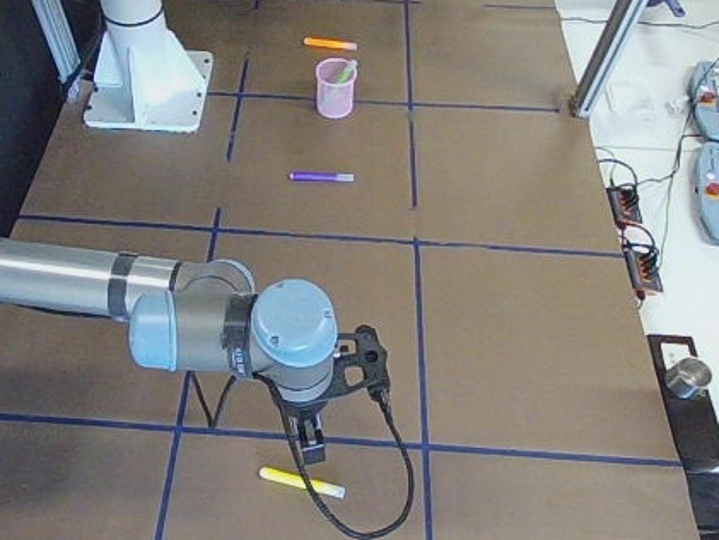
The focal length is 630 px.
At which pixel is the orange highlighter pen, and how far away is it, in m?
(316, 41), 1.587 m
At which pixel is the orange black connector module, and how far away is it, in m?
(624, 200), 1.386 m
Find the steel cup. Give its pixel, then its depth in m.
(687, 376), 1.086 m
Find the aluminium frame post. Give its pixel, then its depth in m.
(622, 35), 1.246 m
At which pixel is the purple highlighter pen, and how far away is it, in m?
(327, 176), 1.330 m
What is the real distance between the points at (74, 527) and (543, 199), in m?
1.054
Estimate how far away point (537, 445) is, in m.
1.009
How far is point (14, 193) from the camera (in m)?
1.434
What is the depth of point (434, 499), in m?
0.960
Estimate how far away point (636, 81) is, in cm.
168.2
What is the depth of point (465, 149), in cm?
138.9
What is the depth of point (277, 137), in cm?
140.6
